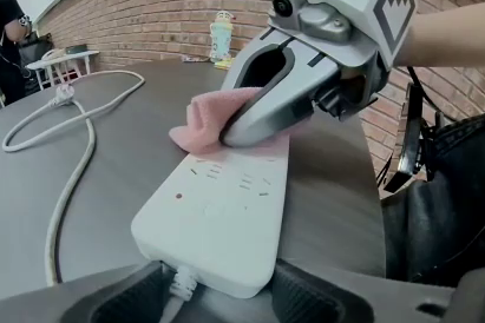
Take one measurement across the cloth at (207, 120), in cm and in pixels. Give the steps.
Actual size: about 5.9 cm
Edge pixels: (187, 151), (229, 89)
Size in pixels = sqrt((229 - 187)^2 + (151 - 89)^2) = 75 px
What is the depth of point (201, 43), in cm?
82.7
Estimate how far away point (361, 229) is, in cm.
14.2
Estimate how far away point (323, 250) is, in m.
0.12
